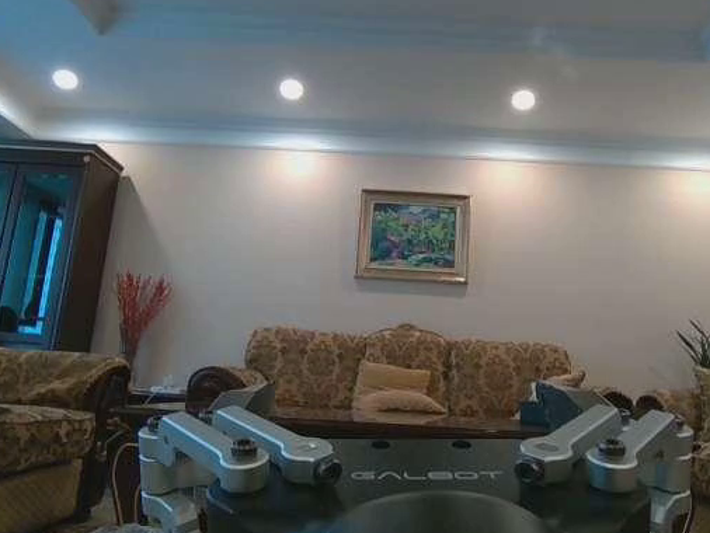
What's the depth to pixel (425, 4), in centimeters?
295.3 centimeters.

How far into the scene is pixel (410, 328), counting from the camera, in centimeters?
362.1 centimeters, roughly.

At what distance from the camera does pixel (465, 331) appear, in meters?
I'd estimate 3.736 meters.

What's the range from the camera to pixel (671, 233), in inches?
Depth: 150.5 inches.

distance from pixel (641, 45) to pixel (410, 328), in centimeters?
It's about 217.7 centimeters.

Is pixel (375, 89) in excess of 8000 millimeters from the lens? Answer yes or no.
no

